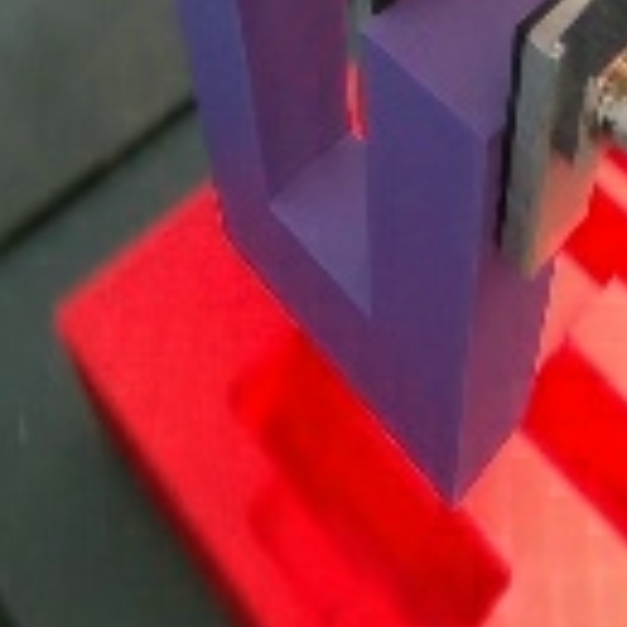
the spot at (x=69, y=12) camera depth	37.8 centimetres
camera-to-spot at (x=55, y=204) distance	38.4 centimetres
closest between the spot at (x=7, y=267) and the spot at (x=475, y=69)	the spot at (x=475, y=69)
